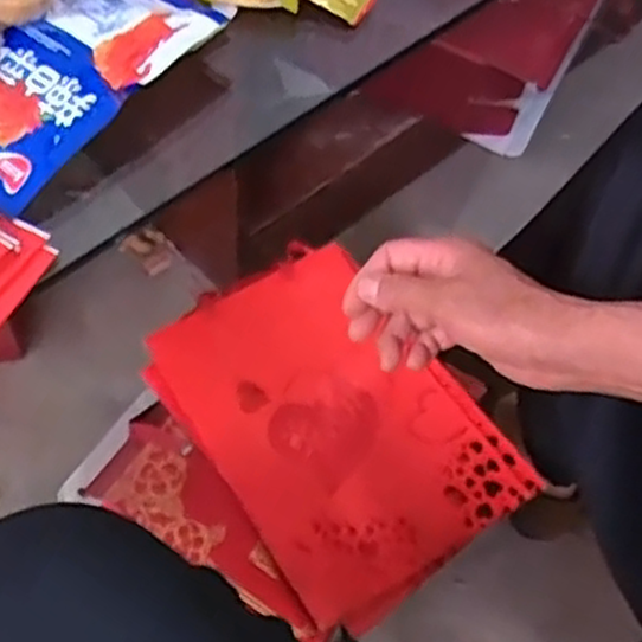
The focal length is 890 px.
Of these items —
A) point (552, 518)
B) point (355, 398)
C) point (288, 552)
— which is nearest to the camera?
point (288, 552)

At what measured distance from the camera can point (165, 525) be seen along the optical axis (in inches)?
25.76

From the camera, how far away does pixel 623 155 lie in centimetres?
52.3

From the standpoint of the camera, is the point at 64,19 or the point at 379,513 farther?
the point at 379,513

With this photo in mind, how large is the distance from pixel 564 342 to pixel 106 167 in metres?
0.75

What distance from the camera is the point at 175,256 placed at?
3.312 ft

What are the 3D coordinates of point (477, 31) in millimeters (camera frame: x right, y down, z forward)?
(152, -283, 876)

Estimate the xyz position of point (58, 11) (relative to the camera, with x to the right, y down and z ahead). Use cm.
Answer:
(-15.3, -18.0, 50.0)

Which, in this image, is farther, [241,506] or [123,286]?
[123,286]

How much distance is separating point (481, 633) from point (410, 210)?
0.52 metres

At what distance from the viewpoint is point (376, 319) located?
20.48 inches

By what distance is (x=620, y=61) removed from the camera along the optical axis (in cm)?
107.6

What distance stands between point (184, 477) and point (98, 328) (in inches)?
12.11

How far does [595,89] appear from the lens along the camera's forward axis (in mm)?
1079

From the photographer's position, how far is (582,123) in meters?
1.09

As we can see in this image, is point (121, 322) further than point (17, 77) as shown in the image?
Yes

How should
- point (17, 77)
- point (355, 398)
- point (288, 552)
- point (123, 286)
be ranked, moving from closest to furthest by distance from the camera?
1. point (17, 77)
2. point (288, 552)
3. point (355, 398)
4. point (123, 286)

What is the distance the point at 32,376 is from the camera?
3.026ft

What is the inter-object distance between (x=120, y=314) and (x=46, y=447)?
165mm

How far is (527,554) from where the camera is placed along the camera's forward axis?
87.8cm

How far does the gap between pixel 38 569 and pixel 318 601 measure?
0.30 metres

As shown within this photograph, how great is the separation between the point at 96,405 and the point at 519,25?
579mm

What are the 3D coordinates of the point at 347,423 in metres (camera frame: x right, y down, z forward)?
(0.019, 0.078, 0.682)
